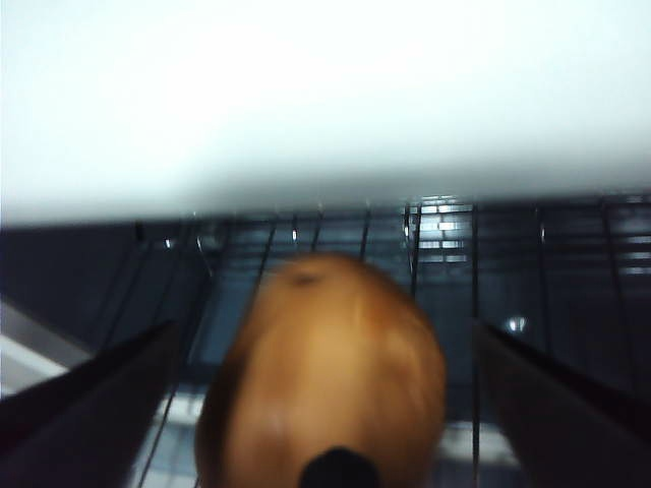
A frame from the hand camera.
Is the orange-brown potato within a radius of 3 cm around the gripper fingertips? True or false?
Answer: False
